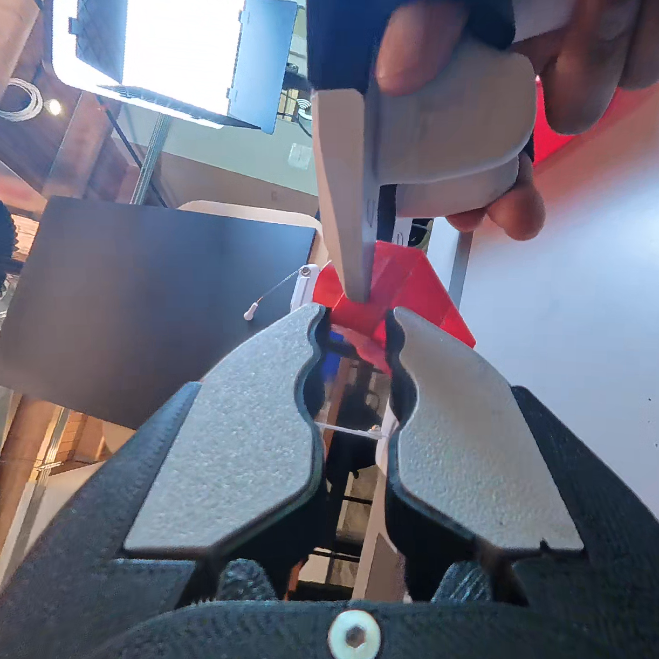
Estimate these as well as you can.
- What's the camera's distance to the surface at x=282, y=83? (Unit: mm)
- 676 millimeters from the camera.
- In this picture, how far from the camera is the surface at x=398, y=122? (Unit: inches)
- Around 4.6 inches.
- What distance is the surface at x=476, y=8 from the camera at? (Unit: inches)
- Roughly 4.0 inches from the viewpoint.
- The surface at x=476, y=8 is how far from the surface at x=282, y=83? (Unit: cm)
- I get 65.4 centimeters.
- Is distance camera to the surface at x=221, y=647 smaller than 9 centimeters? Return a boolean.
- true
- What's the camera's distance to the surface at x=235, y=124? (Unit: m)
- 0.646 meters from the camera.
